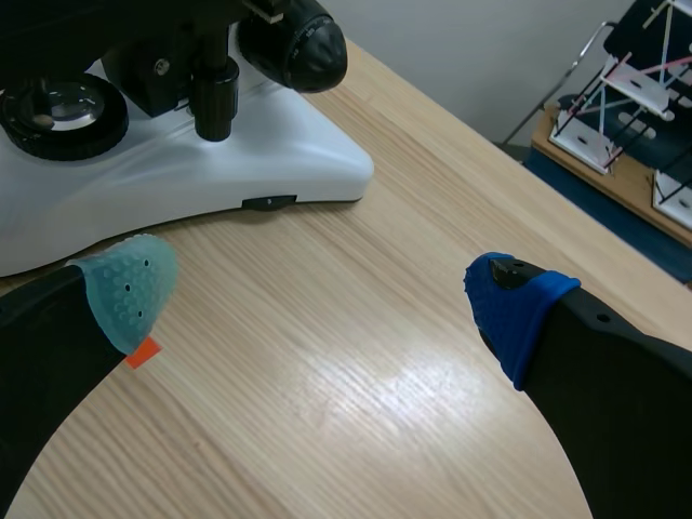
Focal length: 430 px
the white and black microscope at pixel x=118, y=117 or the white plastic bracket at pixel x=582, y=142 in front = white and black microscope
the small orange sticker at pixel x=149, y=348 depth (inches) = 10.7
